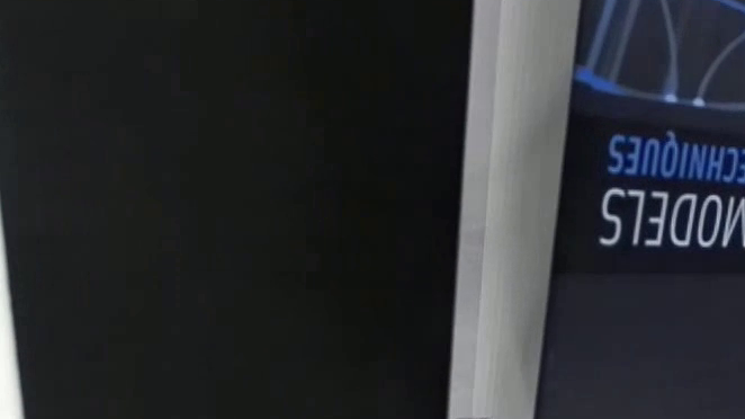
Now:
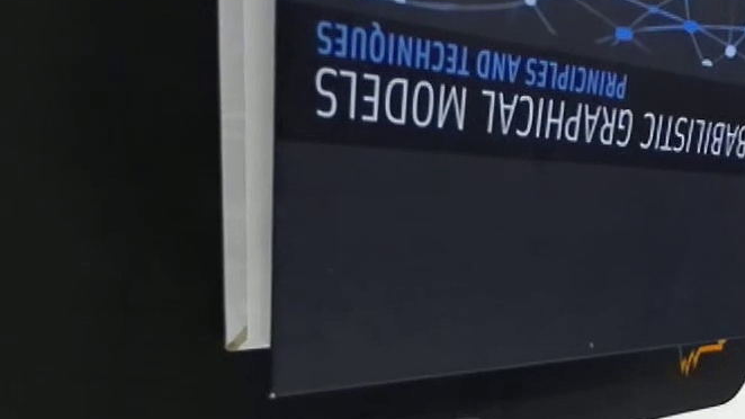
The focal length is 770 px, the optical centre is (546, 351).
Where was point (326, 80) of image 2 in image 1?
[613, 203]
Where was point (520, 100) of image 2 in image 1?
out of view
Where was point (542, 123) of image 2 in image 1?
out of view
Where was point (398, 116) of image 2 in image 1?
[683, 237]
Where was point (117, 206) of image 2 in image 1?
[348, 331]
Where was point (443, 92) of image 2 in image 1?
[732, 206]
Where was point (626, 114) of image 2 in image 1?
out of view
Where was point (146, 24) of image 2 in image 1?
[392, 132]
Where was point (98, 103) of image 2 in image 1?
[337, 220]
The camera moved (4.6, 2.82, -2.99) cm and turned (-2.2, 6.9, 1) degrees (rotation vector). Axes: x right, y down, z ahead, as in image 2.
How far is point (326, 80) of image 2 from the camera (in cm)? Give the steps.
Match in image 1: (613, 203)
Lens distortion: small
With the camera's turn undone = (613, 203) rotated by (2.2, -6.9, -1) degrees = (517, 172)
Disparity in x = 517 - 326 = 191 px
Pixels from centre = 517 - 546 = -29 px
Depth = (focal length * move right - pixels from centre * move ahead) / disparity = (770 * 4.6 - (-29) * (-2.99)) / 191 = (3542 - 86.71) / 191 = 3455.29 / 191 = 18.1 cm
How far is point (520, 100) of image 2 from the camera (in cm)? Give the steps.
Match in image 1: out of view, so can't triangulate
Depth by eye ≈ 21.4 cm
